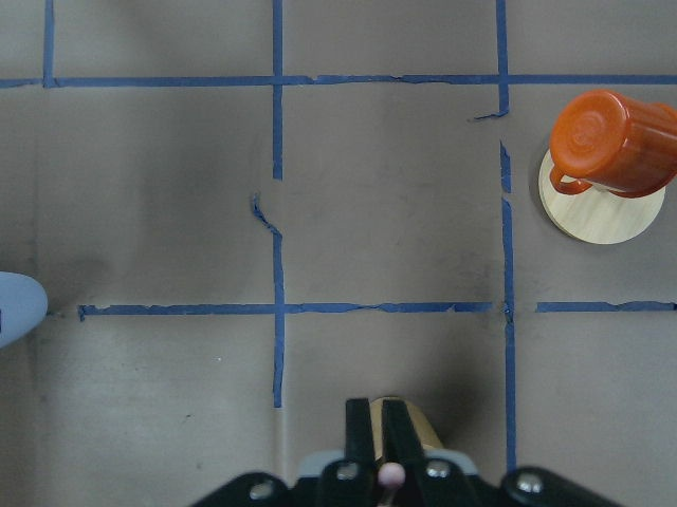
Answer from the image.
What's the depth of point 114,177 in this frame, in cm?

50.5 cm

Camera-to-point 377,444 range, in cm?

30.9 cm

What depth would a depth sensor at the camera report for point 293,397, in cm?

49.9 cm

